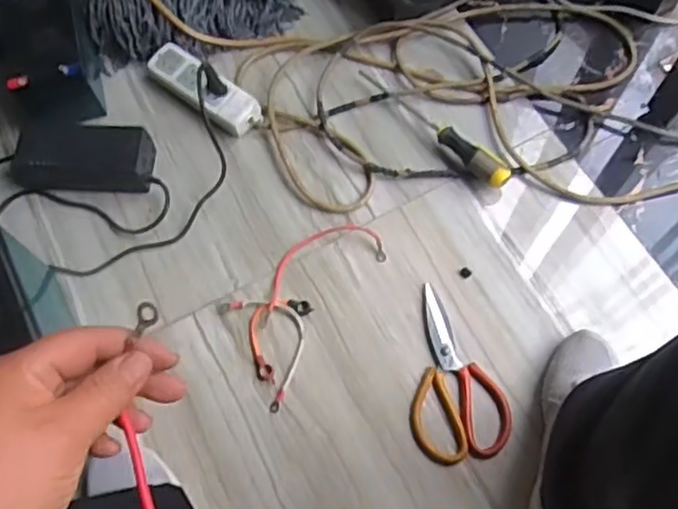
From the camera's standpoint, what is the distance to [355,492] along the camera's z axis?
74.4cm

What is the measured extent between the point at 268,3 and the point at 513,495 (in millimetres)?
735

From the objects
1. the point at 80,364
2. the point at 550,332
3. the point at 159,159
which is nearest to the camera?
the point at 80,364

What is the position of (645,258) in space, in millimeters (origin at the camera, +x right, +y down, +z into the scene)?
(379, 5, 829)

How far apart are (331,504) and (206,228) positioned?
375 mm

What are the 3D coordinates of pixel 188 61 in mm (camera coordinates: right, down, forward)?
(-212, -272, 944)

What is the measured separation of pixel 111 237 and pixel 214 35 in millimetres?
332

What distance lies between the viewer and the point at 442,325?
80.7 cm

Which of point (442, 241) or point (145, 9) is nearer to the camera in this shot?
point (442, 241)

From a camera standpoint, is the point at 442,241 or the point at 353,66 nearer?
the point at 442,241

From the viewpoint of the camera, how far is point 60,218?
89.3cm

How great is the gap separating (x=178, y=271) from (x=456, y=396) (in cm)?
37.8

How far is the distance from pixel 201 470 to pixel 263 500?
80 millimetres

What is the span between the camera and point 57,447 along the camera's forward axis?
0.925 ft

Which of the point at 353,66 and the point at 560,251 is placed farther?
the point at 353,66

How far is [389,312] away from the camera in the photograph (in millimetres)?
819

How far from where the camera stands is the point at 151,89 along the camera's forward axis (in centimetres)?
96.9

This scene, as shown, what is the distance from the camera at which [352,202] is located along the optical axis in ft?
2.886

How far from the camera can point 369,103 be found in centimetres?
93.7

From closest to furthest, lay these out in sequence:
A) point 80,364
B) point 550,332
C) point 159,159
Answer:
point 80,364 < point 550,332 < point 159,159

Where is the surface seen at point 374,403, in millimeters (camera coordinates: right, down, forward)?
(42, 173, 779)

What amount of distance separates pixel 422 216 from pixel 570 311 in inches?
8.58

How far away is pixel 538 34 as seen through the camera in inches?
38.68
